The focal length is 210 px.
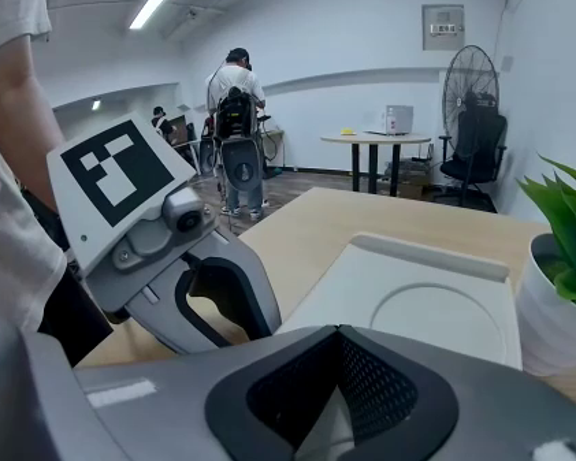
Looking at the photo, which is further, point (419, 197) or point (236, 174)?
point (419, 197)

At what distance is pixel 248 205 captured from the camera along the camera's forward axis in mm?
2272

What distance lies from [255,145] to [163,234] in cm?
169.3

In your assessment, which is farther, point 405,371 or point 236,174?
point 236,174

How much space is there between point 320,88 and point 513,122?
243.1 cm

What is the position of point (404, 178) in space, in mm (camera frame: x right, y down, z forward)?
(1341, -625, 2120)

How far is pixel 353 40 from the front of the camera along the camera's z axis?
1.928 meters

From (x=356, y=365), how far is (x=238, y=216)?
2.446m

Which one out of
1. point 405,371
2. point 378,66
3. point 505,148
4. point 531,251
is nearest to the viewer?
point 405,371

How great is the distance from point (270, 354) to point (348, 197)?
425 mm

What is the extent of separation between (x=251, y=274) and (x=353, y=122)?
9.605 feet

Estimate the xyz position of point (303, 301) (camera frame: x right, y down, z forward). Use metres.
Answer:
(0.009, 0.050, 0.142)

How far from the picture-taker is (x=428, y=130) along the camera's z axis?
1928mm

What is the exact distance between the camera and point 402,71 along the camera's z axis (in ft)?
5.882

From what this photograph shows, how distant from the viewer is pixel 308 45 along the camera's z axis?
231.5 cm

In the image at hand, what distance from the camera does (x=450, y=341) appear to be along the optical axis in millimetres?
83

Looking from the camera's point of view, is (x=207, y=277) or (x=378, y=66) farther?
(x=378, y=66)

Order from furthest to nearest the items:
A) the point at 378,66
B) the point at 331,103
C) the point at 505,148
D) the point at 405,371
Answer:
the point at 331,103
the point at 378,66
the point at 505,148
the point at 405,371

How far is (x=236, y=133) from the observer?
1584mm

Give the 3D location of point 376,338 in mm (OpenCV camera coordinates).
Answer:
(40, 52, 85)

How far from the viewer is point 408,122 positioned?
4.619 feet

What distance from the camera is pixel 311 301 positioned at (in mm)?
138

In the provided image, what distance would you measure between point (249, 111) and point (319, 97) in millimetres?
1682
